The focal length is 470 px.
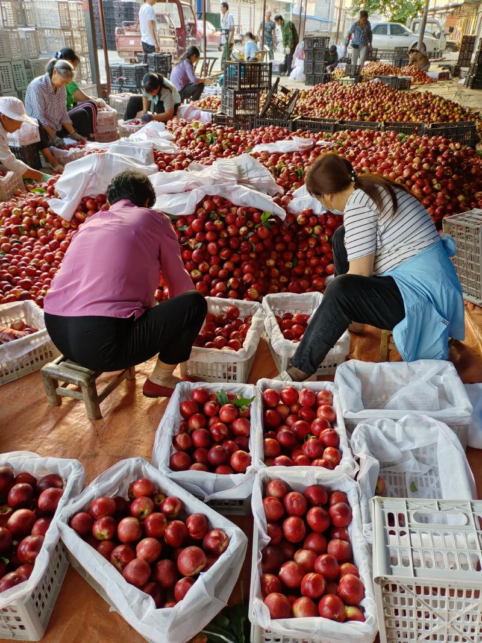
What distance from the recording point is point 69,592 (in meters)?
1.67

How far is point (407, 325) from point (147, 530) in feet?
5.12

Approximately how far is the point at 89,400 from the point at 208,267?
4.49ft

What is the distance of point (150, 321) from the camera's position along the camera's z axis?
2.30 meters

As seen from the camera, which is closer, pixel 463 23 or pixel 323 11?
pixel 463 23

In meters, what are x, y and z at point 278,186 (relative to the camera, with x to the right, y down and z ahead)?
(0.30, -1.11, 3.87)

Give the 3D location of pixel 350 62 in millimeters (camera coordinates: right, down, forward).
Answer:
(3586, -8428, 15344)

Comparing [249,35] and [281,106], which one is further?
[249,35]

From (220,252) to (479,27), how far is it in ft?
50.4

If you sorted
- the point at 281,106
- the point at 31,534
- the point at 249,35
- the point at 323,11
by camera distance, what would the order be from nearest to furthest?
the point at 31,534 → the point at 281,106 → the point at 249,35 → the point at 323,11

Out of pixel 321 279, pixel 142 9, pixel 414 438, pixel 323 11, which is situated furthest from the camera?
pixel 323 11

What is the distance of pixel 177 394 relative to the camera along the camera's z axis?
7.34ft

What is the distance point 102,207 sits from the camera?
3.80 metres

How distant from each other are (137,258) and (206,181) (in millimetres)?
1564

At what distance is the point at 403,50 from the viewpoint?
733 inches

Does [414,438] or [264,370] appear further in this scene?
[264,370]

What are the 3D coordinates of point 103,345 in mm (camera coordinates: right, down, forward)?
(-649, 111, 2217)

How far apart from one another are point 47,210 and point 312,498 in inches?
142

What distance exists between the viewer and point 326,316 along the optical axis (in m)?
2.40

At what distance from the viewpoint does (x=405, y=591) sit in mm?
1249

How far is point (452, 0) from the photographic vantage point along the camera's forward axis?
122 feet

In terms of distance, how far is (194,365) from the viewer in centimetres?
266

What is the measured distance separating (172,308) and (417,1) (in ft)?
95.0
